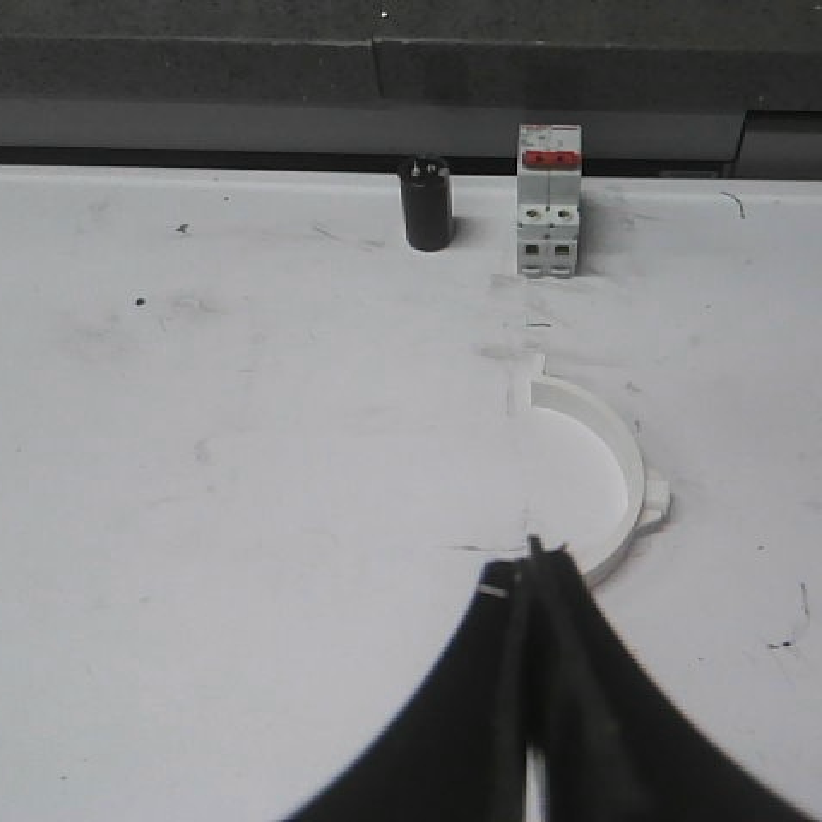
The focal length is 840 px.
[request] Is it false that the breaker sits left of the photo's centre?
[reply] Yes.
[request] From the viewpoint of someone looking back toward the camera, is the breaker right of the black cylinder @ (425, 175)?
[reply] No.
